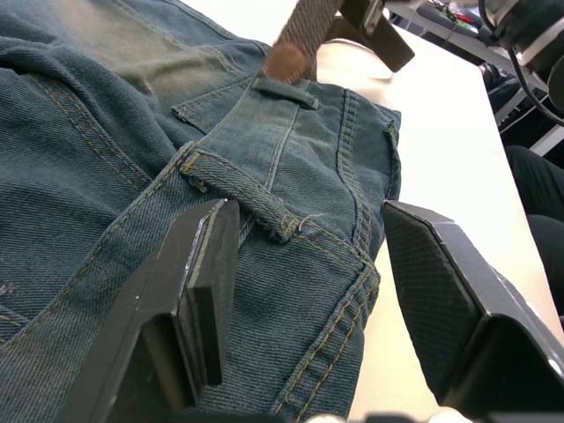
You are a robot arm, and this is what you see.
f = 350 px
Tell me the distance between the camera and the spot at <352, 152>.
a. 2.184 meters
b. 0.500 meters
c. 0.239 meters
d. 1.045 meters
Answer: c
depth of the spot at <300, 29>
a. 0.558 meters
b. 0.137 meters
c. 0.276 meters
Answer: c
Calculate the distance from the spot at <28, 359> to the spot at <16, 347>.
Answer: 0.006 meters
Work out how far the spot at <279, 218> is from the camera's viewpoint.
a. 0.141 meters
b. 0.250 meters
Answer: a
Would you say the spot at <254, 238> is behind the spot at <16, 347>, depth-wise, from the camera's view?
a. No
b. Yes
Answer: b
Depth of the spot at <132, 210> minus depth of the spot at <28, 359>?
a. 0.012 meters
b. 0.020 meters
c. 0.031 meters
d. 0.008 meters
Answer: c
